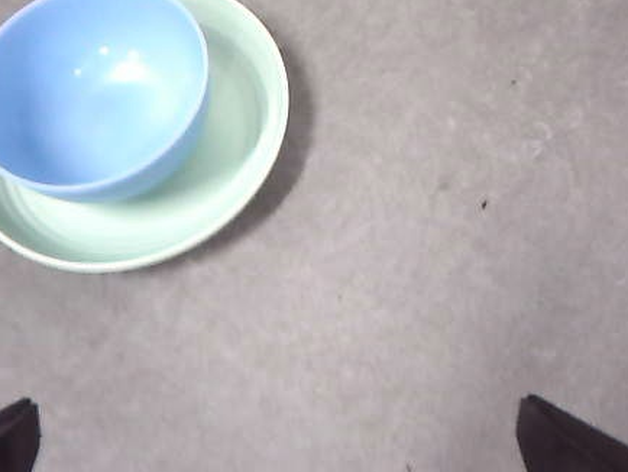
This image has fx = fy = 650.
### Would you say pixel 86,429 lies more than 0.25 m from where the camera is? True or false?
true

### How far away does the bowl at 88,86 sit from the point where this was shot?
39.9 cm

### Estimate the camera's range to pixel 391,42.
41.7 cm

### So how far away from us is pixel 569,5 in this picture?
41.8 cm

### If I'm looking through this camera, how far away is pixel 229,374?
34.1 cm

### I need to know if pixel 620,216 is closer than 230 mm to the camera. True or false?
false

